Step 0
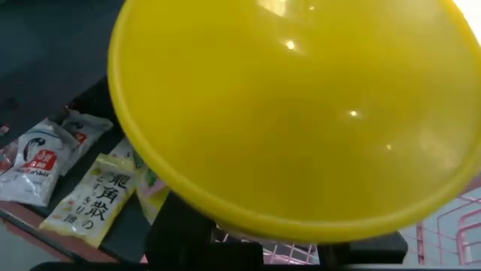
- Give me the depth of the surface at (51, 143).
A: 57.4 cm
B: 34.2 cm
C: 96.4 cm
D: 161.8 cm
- A
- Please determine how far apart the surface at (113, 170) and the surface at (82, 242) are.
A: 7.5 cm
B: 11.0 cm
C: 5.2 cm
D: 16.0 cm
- D
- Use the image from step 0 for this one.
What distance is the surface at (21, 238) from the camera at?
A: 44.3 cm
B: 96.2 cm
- B
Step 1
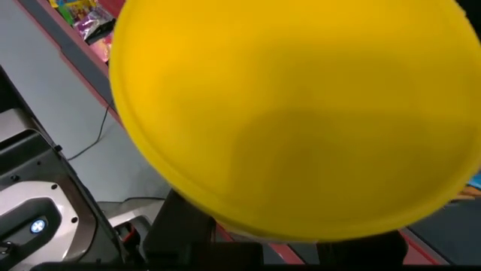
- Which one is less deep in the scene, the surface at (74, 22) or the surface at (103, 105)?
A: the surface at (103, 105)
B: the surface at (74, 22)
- B
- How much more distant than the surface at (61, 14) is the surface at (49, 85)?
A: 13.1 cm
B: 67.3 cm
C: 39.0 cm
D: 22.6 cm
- C
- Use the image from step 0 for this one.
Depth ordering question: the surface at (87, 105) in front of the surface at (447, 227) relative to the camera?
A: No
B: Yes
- A
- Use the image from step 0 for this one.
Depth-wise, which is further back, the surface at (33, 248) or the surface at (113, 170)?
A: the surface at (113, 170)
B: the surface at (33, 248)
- B
